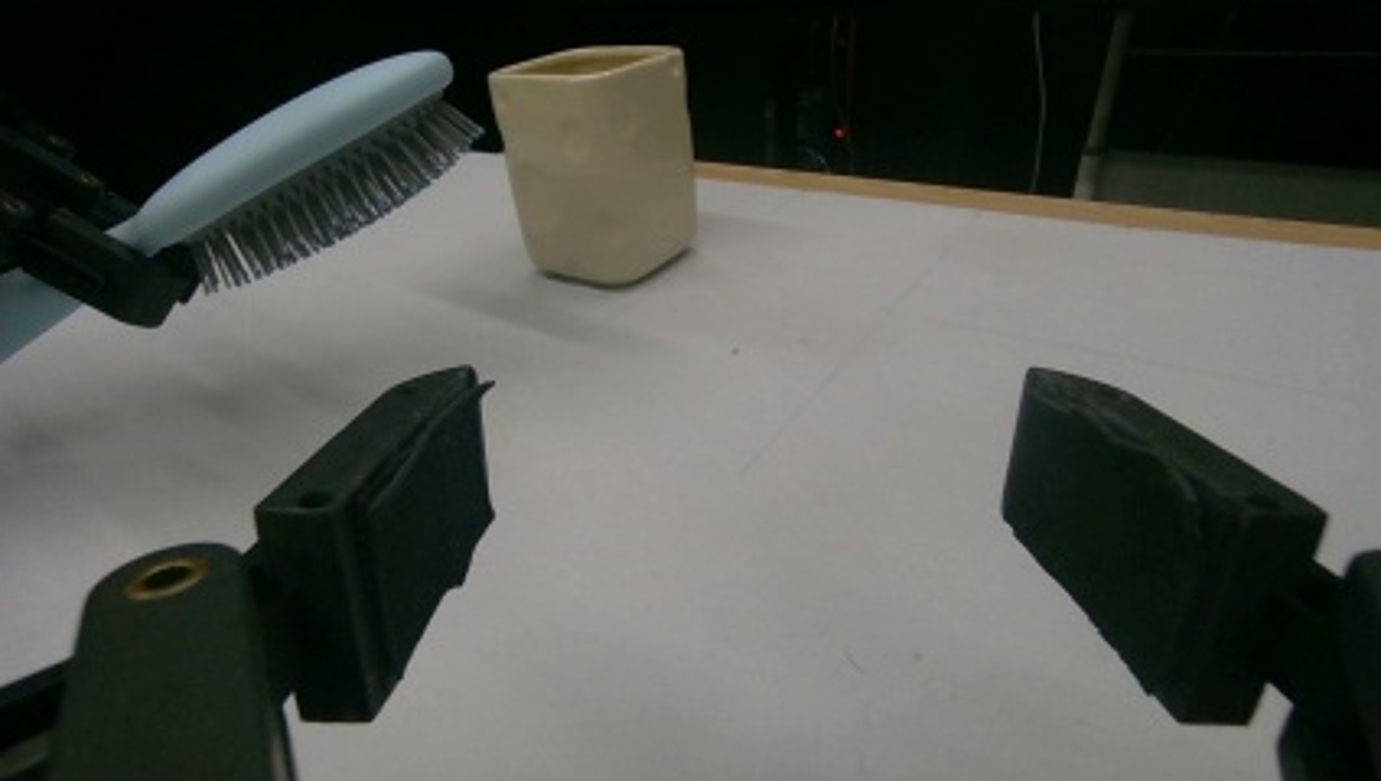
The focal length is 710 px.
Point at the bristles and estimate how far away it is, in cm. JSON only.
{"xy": [337, 203], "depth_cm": 24.5}
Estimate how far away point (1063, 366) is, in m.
0.279
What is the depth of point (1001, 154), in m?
1.562
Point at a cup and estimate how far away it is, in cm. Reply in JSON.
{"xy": [600, 154], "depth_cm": 33.4}
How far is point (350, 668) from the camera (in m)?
0.068
